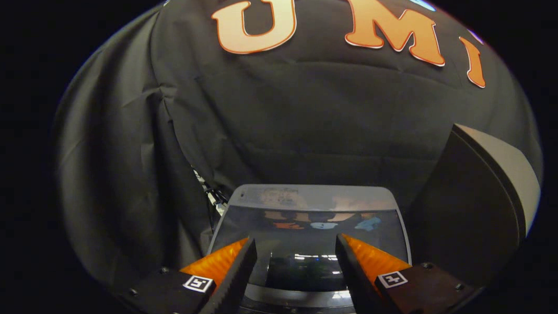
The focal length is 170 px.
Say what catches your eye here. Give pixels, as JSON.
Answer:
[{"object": "washing machine", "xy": [305, 224]}]

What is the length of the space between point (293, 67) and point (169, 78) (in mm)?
516

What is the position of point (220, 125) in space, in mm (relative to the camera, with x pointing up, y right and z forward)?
(163, -257, 700)

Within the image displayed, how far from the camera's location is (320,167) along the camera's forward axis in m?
0.673

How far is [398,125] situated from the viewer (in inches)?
18.74

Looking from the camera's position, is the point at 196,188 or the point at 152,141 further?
the point at 196,188

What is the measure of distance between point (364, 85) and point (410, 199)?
652mm

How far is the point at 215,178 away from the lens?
0.820m

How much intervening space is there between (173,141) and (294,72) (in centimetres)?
58.8

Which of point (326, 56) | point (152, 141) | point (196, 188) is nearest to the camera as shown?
point (326, 56)

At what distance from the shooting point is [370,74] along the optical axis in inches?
16.45

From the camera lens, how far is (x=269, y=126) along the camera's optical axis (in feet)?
2.094

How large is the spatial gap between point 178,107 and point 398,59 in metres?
0.854

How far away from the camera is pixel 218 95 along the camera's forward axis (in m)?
0.615

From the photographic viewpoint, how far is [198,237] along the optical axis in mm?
791

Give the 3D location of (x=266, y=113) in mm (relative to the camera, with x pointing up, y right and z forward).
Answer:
(188, -48, 609)

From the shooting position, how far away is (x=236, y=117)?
0.654 meters

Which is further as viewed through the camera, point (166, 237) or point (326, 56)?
point (166, 237)
